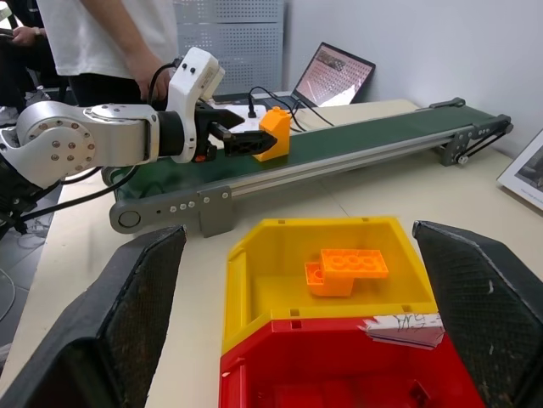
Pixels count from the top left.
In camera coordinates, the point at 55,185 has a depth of three hundred five millimetres.
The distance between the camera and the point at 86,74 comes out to eight hundred fifty-two millimetres.
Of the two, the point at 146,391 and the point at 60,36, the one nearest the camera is the point at 146,391.
